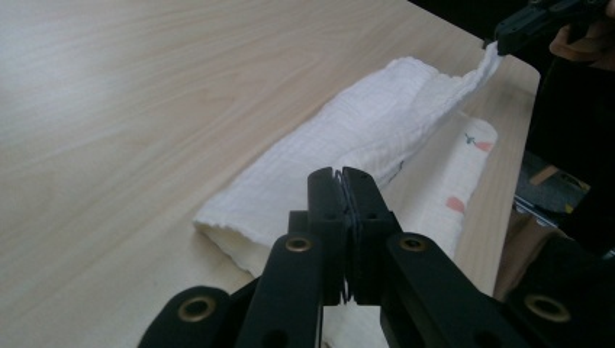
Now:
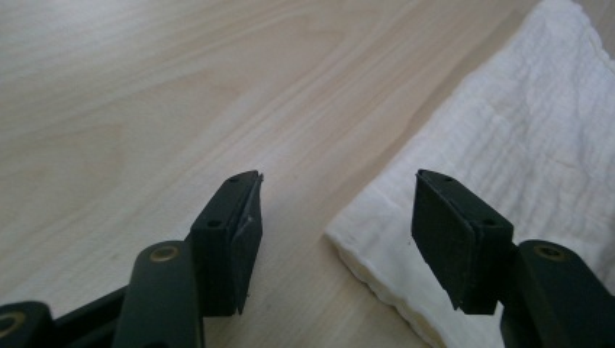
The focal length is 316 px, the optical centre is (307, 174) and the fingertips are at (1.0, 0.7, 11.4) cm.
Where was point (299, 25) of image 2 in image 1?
[200, 95]
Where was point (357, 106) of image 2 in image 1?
[240, 146]
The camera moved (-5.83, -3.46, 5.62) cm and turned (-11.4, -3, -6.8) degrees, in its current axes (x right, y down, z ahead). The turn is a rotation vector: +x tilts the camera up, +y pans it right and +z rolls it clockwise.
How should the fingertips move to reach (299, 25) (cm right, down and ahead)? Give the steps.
Same point in image 1: (200, 95)
Lens distortion: small
Corrected for the turn = (200, 95) rotated by (11.4, 3, 6.8) degrees = (225, 13)
Disparity in x = 225 − 299 = -74 px
Pixels from centre = 225 − 307 = -82 px
Depth = (focal length × move right − pixels from centre × move ahead) ÷ disparity = (316 × (-5.83) − (-82) × 5.62) ÷ (-74) = (-1842.28 − (-460.84)) ÷ (-74) = -1381.44 ÷ (-74) = 18.7 cm
Right of the camera = (x − centre x) × depth ÷ focal length = (299 − 307) × 18.7 ÷ 316 = -0.5 cm
Down from the camera = (y − centre y) × depth ÷ focal length = (25 − 174) × 18.7 ÷ 316 = -8.8 cm
Offset = (right, down, depth) − fingertips = (-0.5, -8.8, 18.7) − (1.0, 0.7, 11.4) = (-1.5, -9.5, 7.3) cm
Would closing now pinch that exact spot? no
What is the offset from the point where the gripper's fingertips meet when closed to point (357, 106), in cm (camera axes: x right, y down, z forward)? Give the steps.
Same point in image 1: (240, 146)
Lens distortion: small
Corrected for the turn = (240, 146) rotated by (11.4, 3, 6.8) degrees = (262, 74)
Disparity in x = 262 − 357 = -95 px
Pixels from centre = 262 − 307 = -45 px
Depth = (focal length × move right − pixels from centre × move ahead) ÷ disparity = (316 × (-5.83) − (-45) × 5.62) ÷ (-95) = (-1842.28 − (-252.9)) ÷ (-95) = -1589.38 ÷ (-95) = 16.7 cm
Right of the camera = (x − centre x) × depth ÷ focal length = (357 − 307) × 16.7 ÷ 316 = 2.6 cm
Down from the camera = (y − centre y) × depth ÷ focal length = (106 − 174) × 16.7 ÷ 316 = -3.6 cm
Offset = (right, down, depth) − fingertips = (2.6, -3.6, 16.7) − (1.0, 0.7, 11.4) = (1.6, -4.3, 5.3) cm
Would closing now pinch that exact spot? no
